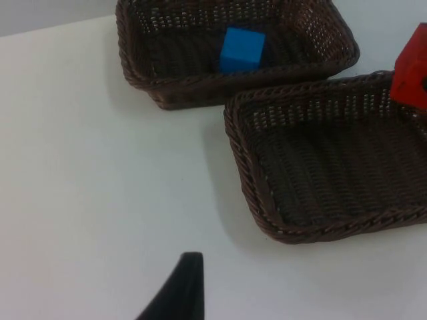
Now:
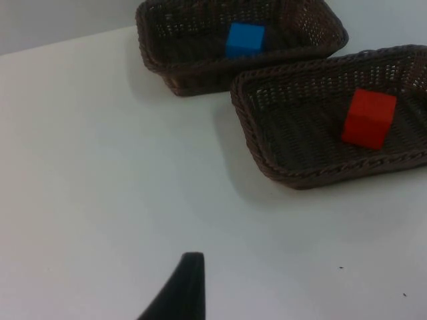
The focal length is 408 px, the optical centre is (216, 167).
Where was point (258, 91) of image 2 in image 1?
[255, 114]
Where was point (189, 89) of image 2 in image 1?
[176, 104]
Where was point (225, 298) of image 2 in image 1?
out of view
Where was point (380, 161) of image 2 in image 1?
[393, 217]
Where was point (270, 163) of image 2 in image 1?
[269, 217]
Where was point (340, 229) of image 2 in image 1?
[342, 287]
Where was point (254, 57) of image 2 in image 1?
[253, 74]
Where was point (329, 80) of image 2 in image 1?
[336, 103]
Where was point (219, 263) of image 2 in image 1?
out of view
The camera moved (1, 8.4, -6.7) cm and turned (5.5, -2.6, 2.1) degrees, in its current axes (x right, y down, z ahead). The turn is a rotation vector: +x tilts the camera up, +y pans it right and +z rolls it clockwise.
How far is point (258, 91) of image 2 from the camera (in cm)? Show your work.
In image 1: (255, 114)
Lens distortion: small
Corrected for the turn = (255, 114) rotated by (-5.5, 2.6, -2.1) degrees = (272, 152)
Shift in y = 152 - 91 = 61 px
Pixels from centre = 152 - 167 = -15 px
Depth = (focal length * move down - pixels from centre * move ahead) / shift = (408 * 8.4 - (-15) * (-6.7)) / 61 = (3427.2 - 100.5) / 61 = 3326.7 / 61 = 54.5 cm
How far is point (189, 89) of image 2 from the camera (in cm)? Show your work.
In image 1: (176, 104)
Lens distortion: small
Corrected for the turn = (176, 104) rotated by (-5.5, 2.6, -2.1) degrees = (193, 145)
Shift in y = 145 - 89 = 56 px
Pixels from centre = 145 - 167 = -22 px
Depth = (focal length * move down - pixels from centre * move ahead) / shift = (408 * 8.4 - (-22) * (-6.7)) / 56 = (3427.2 - 147.4) / 56 = 3279.8 / 56 = 58.6 cm
